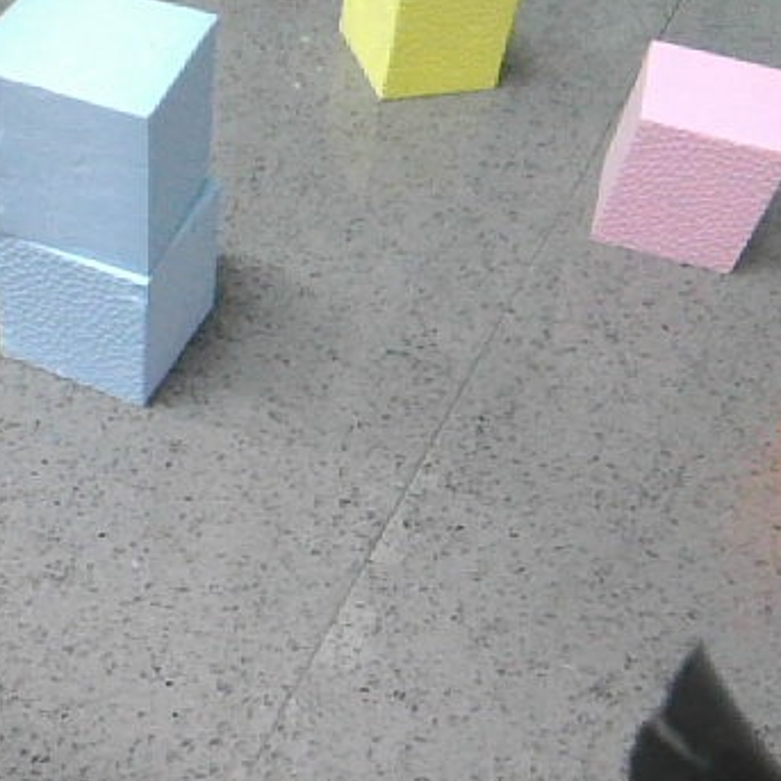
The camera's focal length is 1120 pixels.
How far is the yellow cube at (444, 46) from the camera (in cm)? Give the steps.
Physical span ~ 7.2 cm
Edge pixels: (351, 46), (504, 46)
Apparent span = 504 - 351 = 153 px
Depth = focal length * physical span / apparent span = 1120 * 7.2 / 153 = 52.7 cm
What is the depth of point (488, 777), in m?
0.329
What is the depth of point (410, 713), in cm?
33.9
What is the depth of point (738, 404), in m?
0.430
